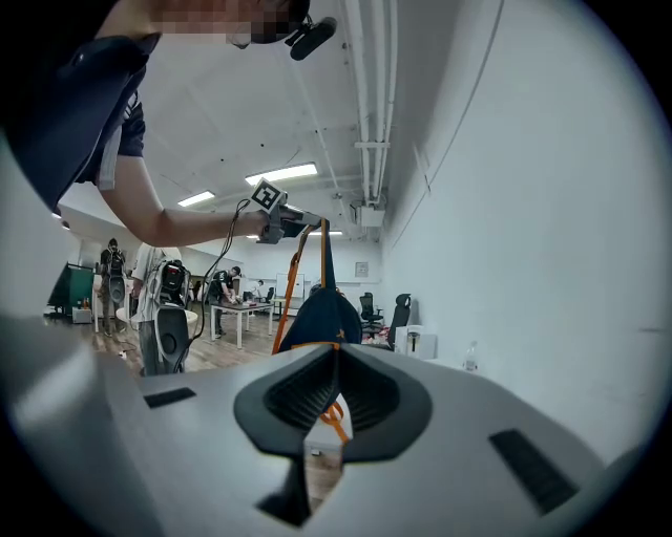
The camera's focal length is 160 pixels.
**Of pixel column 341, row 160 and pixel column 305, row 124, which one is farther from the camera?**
pixel column 341, row 160

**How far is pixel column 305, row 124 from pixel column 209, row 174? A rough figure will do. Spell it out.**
two hundred fifty-three centimetres

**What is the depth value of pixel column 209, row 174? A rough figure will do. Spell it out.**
two hundred sixty-seven centimetres

